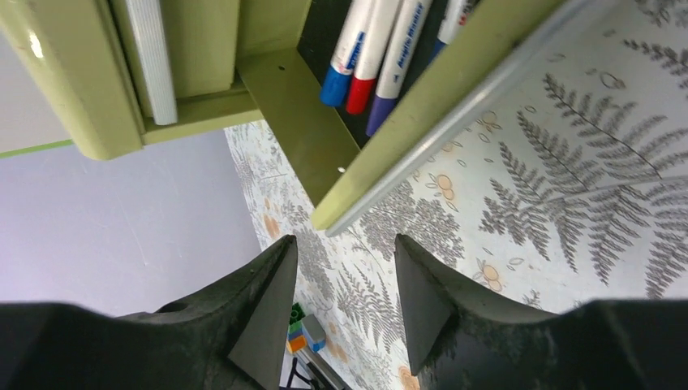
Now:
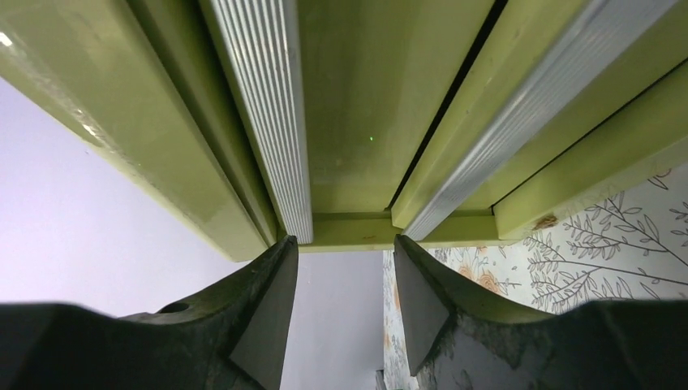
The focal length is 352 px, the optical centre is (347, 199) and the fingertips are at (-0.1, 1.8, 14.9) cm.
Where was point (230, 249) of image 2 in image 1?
[108, 142]
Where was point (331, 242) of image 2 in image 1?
[193, 119]
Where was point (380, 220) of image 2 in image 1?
[231, 97]
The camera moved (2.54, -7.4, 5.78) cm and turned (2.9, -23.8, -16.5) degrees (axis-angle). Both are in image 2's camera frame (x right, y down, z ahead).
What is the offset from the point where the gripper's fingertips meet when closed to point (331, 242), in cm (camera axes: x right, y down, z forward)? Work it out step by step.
Same point in image 1: (193, 119)
Lens distortion: small
Without the rotation = (193, 119) rotated by (-2.9, 23.8, 16.5) degrees = (371, 126)
Shift in y = 126 - 242 = -116 px
Pixels from centre = 126 - 199 = -73 px
Depth = (focal length * move down - pixels from centre * move ahead) / shift = (352 * (-7.4) - (-73) * 5.78) / (-116) = (-2604.8 - (-421.94)) / (-116) = -2182.86 / (-116) = 18.8 cm
Right of the camera = (x - centre x) * depth / focal length = (331 - 347) * 18.8 / 352 = -0.9 cm
Down from the camera = (y - centre y) * depth / focal length = (242 - 199) * 18.8 / 352 = 2.3 cm
Offset = (right, down, depth) - fingertips = (-0.9, 2.3, 18.8) - (-0.1, 1.8, 14.9) = (-0.8, 0.5, 3.9) cm
Would closing now pinch that exact spot? no
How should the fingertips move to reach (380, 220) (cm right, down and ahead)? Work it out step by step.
Same point in image 1: (231, 97)
Lens distortion: small
Without the rotation = (231, 97) rotated by (-2.9, 23.8, 16.5) degrees = (409, 112)
Shift in y = 112 - 220 = -108 px
Pixels from centre = 112 - 199 = -87 px
Depth = (focal length * move down - pixels from centre * move ahead) / shift = (352 * (-7.4) - (-87) * 5.78) / (-108) = (-2604.8 - (-502.86)) / (-108) = -2101.94 / (-108) = 19.5 cm
Right of the camera = (x - centre x) * depth / focal length = (380 - 347) * 19.5 / 352 = 1.8 cm
Down from the camera = (y - centre y) * depth / focal length = (220 - 199) * 19.5 / 352 = 1.2 cm
Offset = (right, down, depth) - fingertips = (1.8, 1.2, 19.5) - (-0.1, 1.8, 14.9) = (1.9, -0.6, 4.6) cm
Would closing now pinch that exact spot? no
